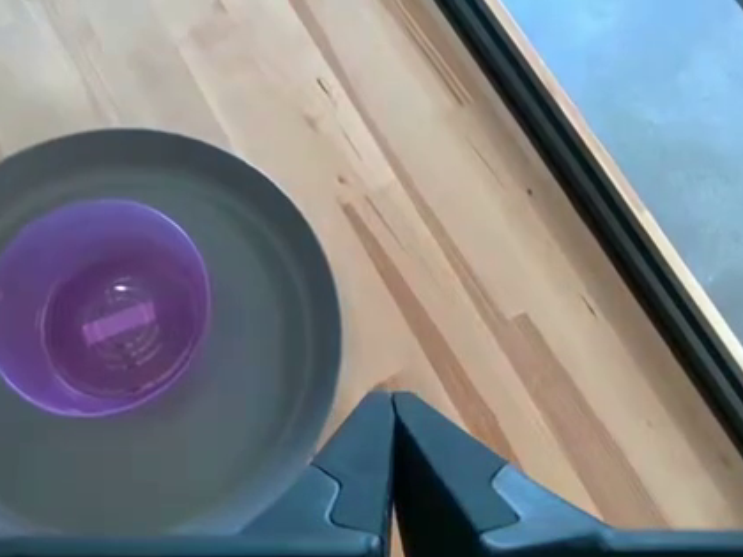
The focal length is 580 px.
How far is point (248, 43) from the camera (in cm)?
40.6
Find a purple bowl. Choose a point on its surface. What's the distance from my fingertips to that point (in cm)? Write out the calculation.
Where the fingertips would meet: at (395, 417), depth: about 10.9 cm
Purple bowl: at (96, 292), depth: about 35.4 cm
Forward = object depth - fingertip depth = 35.4 - 10.9 = 24.5 cm
Right of the fingertips: about -16.0 cm
Down from the fingertips: about -3.5 cm
Distance = sqrt(forward^2 + right^2 + down^2) = sqrt(24.5^2 + (-16.0)^2 + (-3.5)^2) = 29.5 cm
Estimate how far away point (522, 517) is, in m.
0.06
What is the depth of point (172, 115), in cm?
38.8
